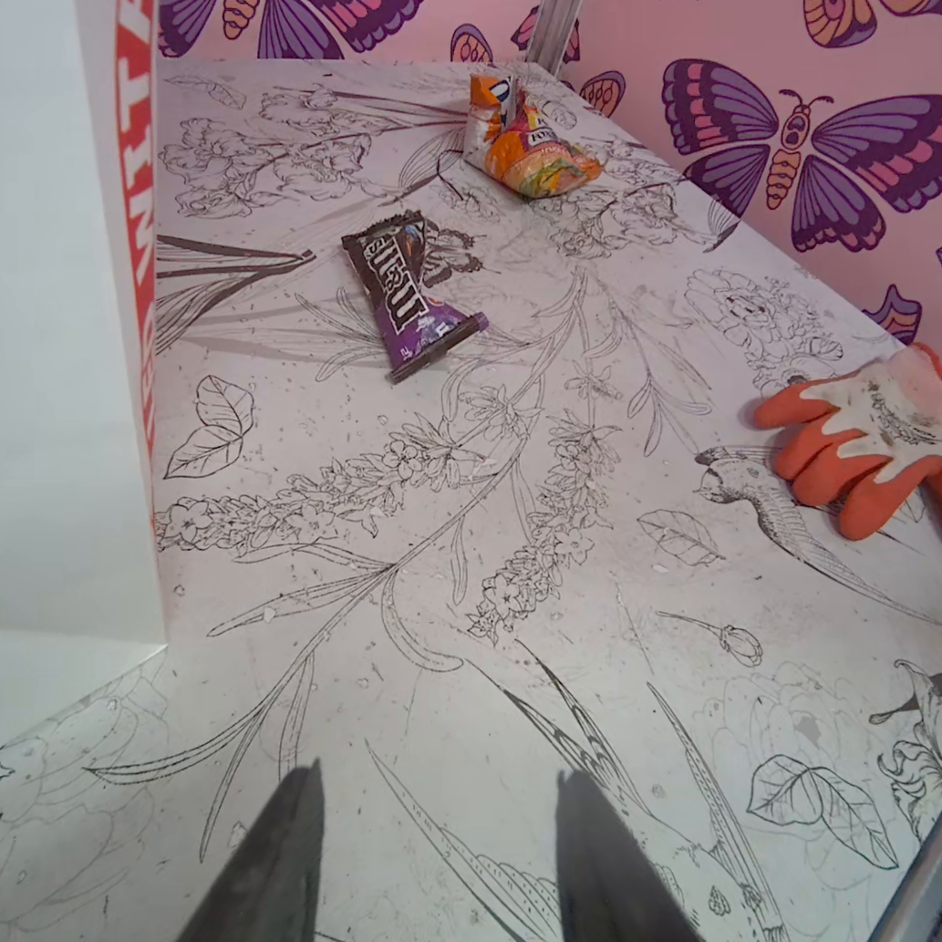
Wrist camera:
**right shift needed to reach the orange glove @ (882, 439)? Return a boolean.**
true

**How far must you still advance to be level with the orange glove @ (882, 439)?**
307mm

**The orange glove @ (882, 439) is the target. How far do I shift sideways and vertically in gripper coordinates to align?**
294mm right, 87mm down

